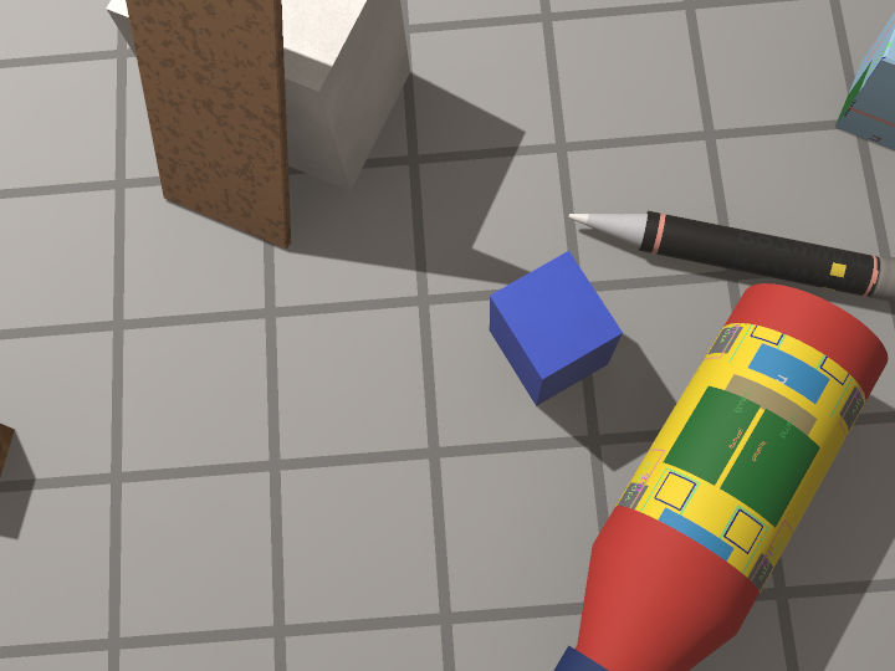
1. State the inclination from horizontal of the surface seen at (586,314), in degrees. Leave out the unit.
0
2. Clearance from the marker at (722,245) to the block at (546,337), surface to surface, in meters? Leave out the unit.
0.023
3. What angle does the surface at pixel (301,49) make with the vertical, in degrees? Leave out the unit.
90
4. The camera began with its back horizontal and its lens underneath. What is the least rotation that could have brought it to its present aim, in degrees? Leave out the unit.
16
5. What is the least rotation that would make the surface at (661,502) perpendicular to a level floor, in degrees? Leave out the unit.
53
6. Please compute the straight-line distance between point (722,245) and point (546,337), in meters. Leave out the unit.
0.077
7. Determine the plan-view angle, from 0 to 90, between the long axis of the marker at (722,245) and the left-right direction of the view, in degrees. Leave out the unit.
13
